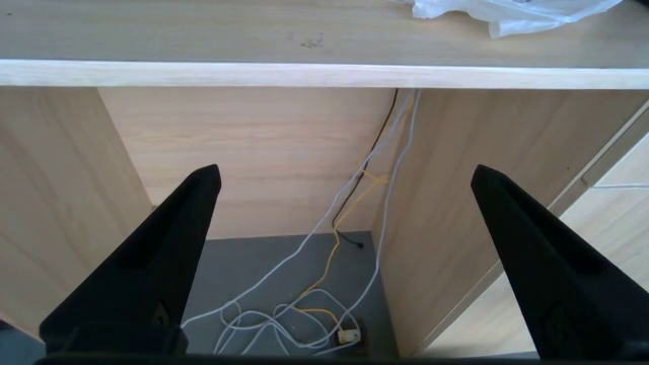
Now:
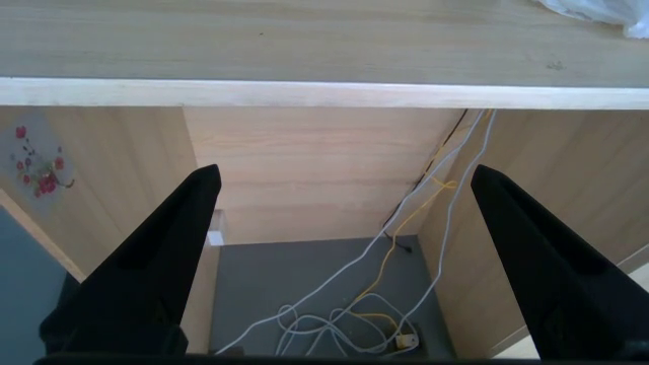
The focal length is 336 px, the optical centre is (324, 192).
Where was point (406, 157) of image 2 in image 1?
[342, 152]
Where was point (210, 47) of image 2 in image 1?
out of view
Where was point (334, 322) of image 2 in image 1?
[276, 318]
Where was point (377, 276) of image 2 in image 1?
[326, 272]
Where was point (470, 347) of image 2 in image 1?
[406, 342]
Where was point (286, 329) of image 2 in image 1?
[228, 324]
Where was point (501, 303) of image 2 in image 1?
[427, 297]
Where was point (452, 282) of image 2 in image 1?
[394, 277]
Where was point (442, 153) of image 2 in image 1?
[378, 148]
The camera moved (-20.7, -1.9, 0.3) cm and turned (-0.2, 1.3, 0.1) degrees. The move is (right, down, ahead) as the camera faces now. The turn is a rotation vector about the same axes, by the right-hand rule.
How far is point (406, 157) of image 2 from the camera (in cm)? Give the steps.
In image 1: (342, 152)
Lens distortion: small
Without the rotation = (342, 152) rotated by (0.2, -1.3, -0.1) degrees = (334, 151)
Shift in x = 334 - 406 = -72 px
Pixels from centre = 334 - 324 = 10 px
Depth = (focal length * move right - pixels from centre * move ahead) / shift = (336 * (-20.7) - 10 * 0.3) / (-72) = (-6955.2 - 3) / (-72) = -6958.2 / (-72) = 96.6 cm
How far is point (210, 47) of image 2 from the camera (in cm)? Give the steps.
In image 1: out of view, so can't triangulate
Estimated depth ~ 20.6 cm
